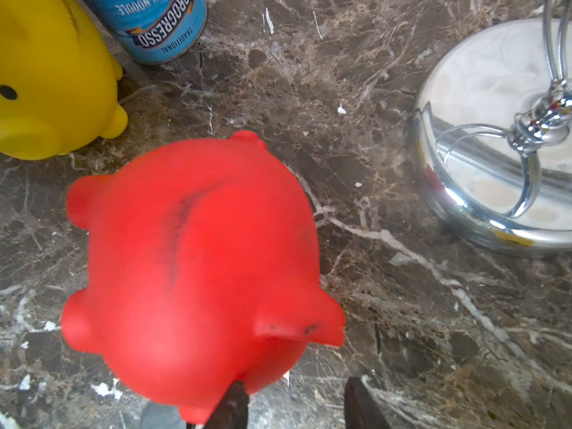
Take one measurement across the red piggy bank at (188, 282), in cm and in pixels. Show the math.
Real size ≈ 11.0 cm
Opposite edges: (62, 331), (316, 233)
Apparent size = sqrt((316 - 62)^2 + (331 - 233)^2) = 272 px
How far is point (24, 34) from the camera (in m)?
0.149
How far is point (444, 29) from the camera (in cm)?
20.6
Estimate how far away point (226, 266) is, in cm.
9.1
